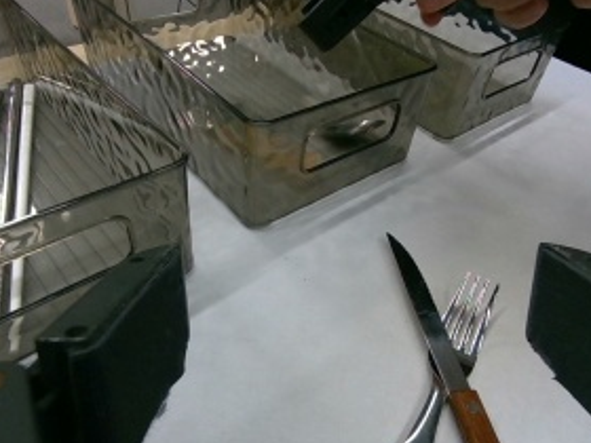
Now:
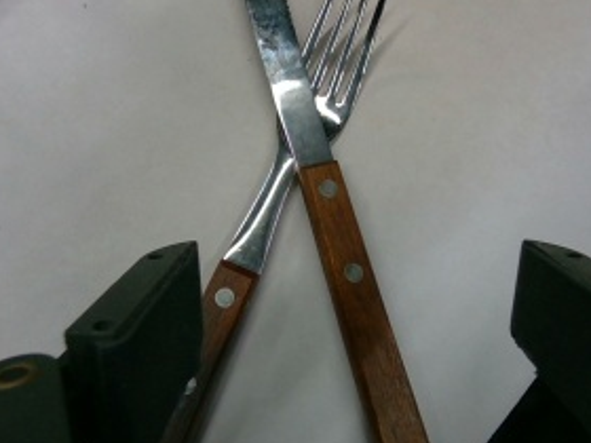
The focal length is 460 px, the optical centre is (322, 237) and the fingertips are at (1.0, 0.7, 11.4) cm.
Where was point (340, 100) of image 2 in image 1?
[468, 352]
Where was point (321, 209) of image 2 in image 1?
[470, 420]
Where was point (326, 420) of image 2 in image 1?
out of view
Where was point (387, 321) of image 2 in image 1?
out of view
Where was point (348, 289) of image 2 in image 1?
out of view
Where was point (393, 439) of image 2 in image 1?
out of view
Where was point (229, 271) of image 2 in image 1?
out of view
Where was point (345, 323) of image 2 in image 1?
out of view
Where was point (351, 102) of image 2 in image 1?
[475, 354]
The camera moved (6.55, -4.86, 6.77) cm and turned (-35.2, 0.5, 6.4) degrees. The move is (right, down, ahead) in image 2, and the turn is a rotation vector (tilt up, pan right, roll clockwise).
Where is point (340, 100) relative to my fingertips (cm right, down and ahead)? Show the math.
Match in image 1: (468, 352)
Lens distortion: small
With the camera's turn undone = (468, 352) rotated by (35.2, -0.5, -6.4) degrees = (467, 41)
Disparity in x = 467 - 340 = 127 px
Pixels from centre = 467 - 322 = 145 px
Depth = (focal length · move right - pixels from centre · move ahead) / disparity = (460 · 6.55 - 145 · 6.77) / 127 = (3013 - 981.65) / 127 = 2031.35 / 127 = 16.0 cm
Right of the camera = (x - centre x) · depth / focal length = (340 - 322) · 16.0 / 460 = 0.6 cm
Down from the camera = (y - centre y) · depth / focal length = (100 - 237) · 16.0 / 460 = -4.8 cm
From the fingertips = (right, down, depth) - fingertips = (0.6, -4.8, 16.0) - (1.0, 0.7, 11.4) = (-0.4, -5.5, 4.6) cm
Between the fingers? no
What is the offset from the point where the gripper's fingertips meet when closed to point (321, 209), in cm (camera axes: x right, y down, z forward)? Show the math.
Match in image 1: (470, 420)
Lens distortion: small
With the camera's turn undone = (470, 420) rotated by (35.2, -0.5, -6.4) degrees = (463, 110)
Disparity in x = 463 - 321 = 142 px
Pixels from centre = 463 - 322 = 141 px
Depth = (focal length · move right - pixels from centre · move ahead) / disparity = (460 · 6.55 - 141 · 6.77) / 142 = (3013 - 954.57) / 142 = 2058.43 / 142 = 14.5 cm
Right of the camera = (x - centre x) · depth / focal length = (321 - 322) · 14.5 / 460 = 0.0 cm
Down from the camera = (y - centre y) · depth / focal length = (209 - 237) · 14.5 / 460 = -0.9 cm
From the fingertips = (right, down, depth) - fingertips = (0.0, -0.9, 14.5) - (1.0, 0.7, 11.4) = (-1.0, -1.6, 3.1) cm
Between the fingers? no
